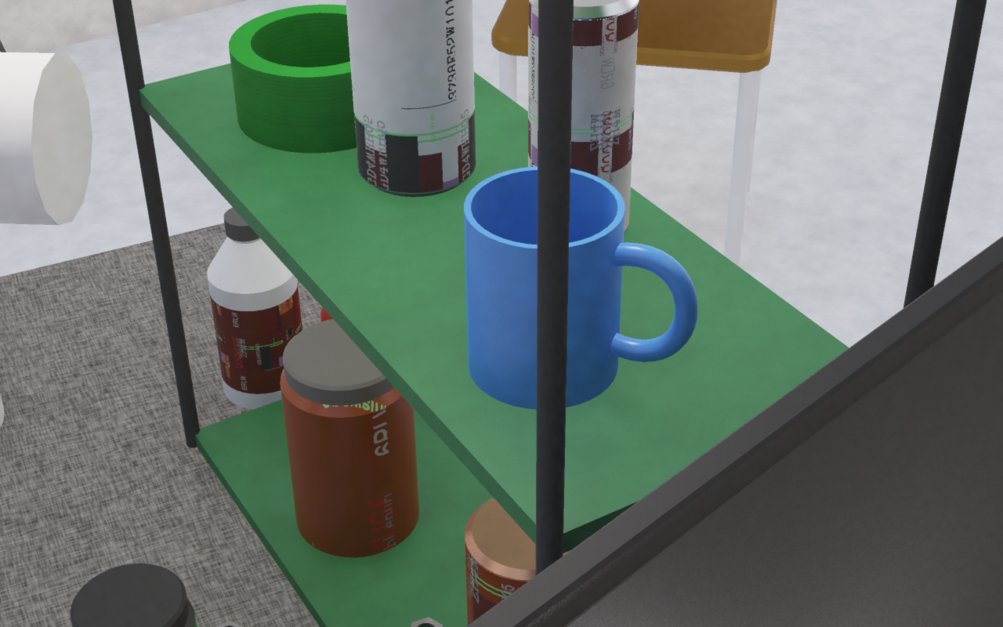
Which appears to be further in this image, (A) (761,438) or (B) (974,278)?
(B) (974,278)

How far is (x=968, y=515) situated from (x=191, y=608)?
1.708ft

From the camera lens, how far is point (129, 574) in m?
0.843

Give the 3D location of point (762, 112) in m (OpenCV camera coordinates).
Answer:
(0.543, -0.419, 3.132)

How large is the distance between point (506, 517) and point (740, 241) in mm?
1694

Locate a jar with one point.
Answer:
[347,446]

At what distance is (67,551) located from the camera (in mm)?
1009

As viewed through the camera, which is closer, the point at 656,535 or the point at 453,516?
the point at 656,535

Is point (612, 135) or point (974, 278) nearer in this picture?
point (974, 278)

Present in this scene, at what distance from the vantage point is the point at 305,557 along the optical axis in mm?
986

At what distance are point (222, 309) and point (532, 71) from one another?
432 mm

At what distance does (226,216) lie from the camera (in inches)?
42.16

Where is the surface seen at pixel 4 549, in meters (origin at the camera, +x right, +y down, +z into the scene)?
(-0.335, 0.159, 1.011)

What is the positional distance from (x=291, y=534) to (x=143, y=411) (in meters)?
0.196

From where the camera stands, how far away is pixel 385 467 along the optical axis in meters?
0.944

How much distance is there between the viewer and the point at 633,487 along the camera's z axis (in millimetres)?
624

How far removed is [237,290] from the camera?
1.073 m

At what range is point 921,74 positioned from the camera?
327.3 cm
